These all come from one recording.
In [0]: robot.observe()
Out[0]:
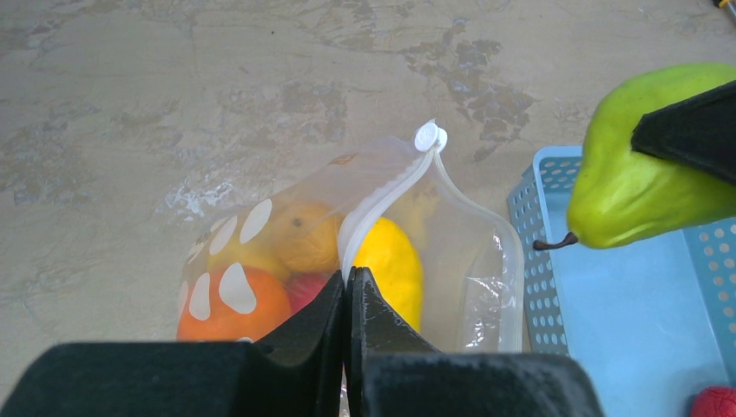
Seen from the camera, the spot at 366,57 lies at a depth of 18 inches.
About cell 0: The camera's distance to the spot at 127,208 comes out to 15 inches.
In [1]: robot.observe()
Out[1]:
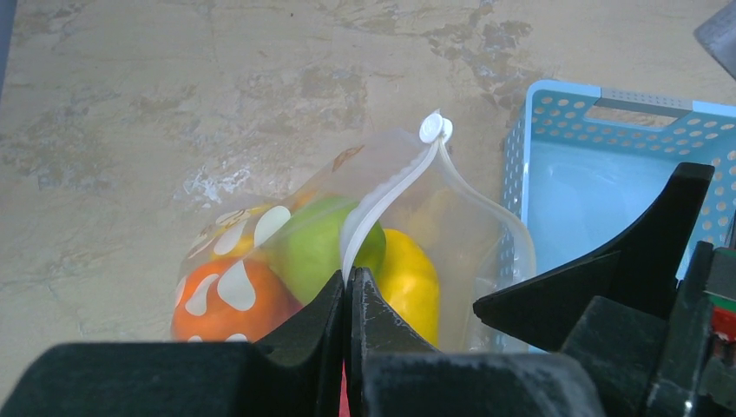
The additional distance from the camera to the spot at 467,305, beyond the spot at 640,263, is 8 inches.
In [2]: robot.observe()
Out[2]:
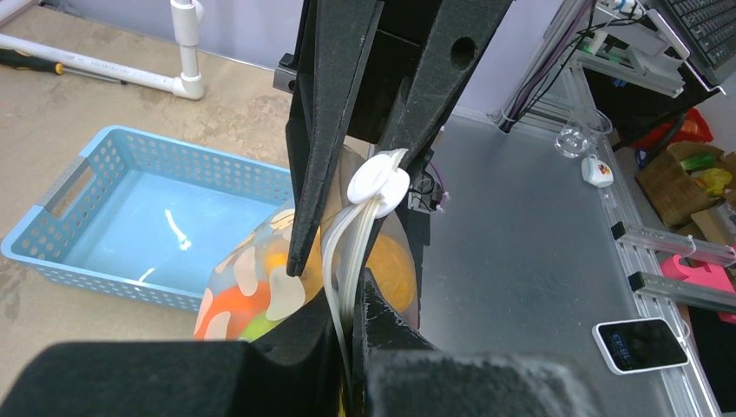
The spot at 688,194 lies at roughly 81 inches from the camera.
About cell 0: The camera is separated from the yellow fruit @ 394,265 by 10 inches.
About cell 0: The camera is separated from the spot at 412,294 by 10 inches.
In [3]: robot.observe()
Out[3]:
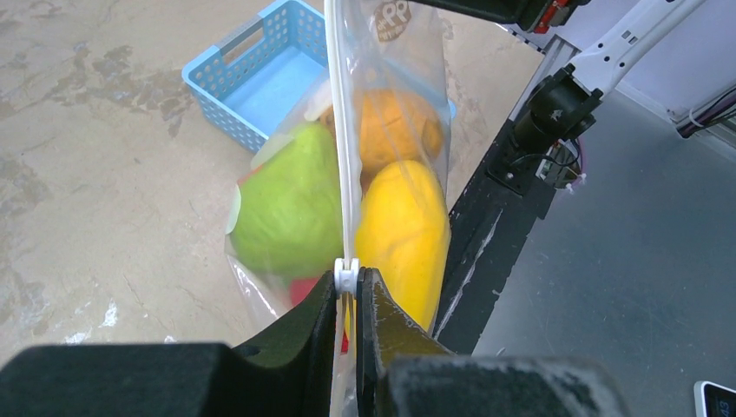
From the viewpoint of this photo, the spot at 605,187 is 24 inches away.
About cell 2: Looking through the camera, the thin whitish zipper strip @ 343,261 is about 4 inches away.
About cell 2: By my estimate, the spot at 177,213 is 21 inches from the camera.
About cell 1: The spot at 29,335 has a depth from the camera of 13 inches.
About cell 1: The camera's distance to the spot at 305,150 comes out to 15 inches.
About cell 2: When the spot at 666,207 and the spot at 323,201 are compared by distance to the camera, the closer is the spot at 323,201.
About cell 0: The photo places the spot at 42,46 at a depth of 17 inches.
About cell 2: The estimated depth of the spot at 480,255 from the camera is 25 inches.
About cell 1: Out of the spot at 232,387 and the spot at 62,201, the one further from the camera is the spot at 62,201.
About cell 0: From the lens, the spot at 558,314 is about 12 inches away.
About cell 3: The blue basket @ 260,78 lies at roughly 22 inches from the camera.
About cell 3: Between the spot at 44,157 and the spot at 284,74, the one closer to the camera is the spot at 44,157.
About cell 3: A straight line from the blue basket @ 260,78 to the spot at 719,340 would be 31 inches long.
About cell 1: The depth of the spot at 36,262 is 14 inches.
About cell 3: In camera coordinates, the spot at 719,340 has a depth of 21 inches.
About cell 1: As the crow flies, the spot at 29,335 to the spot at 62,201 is 5 inches.
